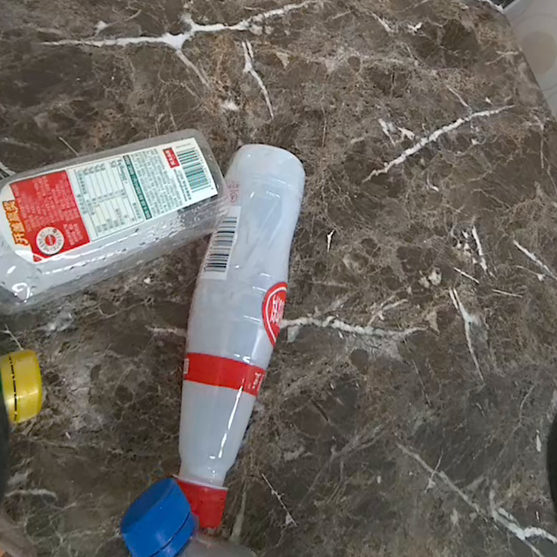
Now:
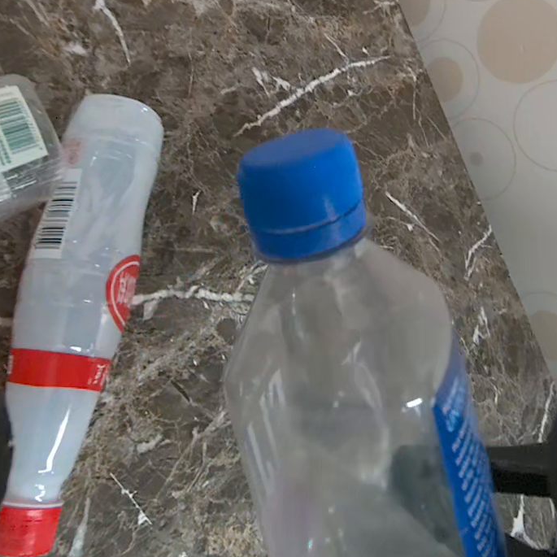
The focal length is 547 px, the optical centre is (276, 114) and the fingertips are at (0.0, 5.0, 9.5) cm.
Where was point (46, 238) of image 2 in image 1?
[214, 263]
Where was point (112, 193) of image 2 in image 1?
[265, 228]
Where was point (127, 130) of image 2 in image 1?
[276, 174]
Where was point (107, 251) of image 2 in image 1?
[262, 276]
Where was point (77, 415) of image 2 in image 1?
[240, 413]
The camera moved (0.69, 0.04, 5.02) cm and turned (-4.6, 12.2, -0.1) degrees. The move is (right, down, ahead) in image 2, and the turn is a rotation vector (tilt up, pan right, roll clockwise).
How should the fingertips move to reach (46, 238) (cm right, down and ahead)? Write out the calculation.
Match in image 1: (214, 263)
Lens distortion: small
With the camera's turn undone = (214, 263) rotated by (4.6, -12.2, 0.1) degrees = (93, 222)
Disparity in x = 93 − 46 = 47 px
Pixels from centre = 93 − 276 = -183 px
Depth = (focal length × move right − pixels from centre × move ahead) / disparity = (547 × 0.69 − (-183) × 5.02) / 47 = (377.43 − (-918.66)) / 47 = 1296.09 / 47 = 27.6 cm
Right of the camera ≈ -11.6 cm
Down from the camera ≈ 5.9 cm
From the fingertips = (right, down, depth) − fingertips = (-11.6, 5.9, 27.6) − (0.0, 5.0, 9.5) = (-11.6, 0.9, 18.1) cm
Between the fingers? no
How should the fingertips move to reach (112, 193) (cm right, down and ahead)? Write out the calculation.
Match in image 1: (265, 228)
Lens distortion: small
With the camera's turn undone = (265, 228) rotated by (4.6, -12.2, 0.1) degrees = (147, 185)
Disparity in x = 147 − 112 = 35 px
Pixels from centre = 147 − 276 = -129 px
Depth = (focal length × move right − pixels from centre × move ahead) / disparity = (547 × 0.69 − (-129) × 5.02) / 35 = (377.43 − (-647.58)) / 35 = 1025.01 / 35 = 29.3 cm
Right of the camera ≈ -8.8 cm
Down from the camera ≈ 4.0 cm
From the fingertips = (right, down, depth) − fingertips = (-8.8, 4.0, 29.3) − (0.0, 5.0, 9.5) = (-8.8, -1.0, 19.8) cm
Between the fingers? no
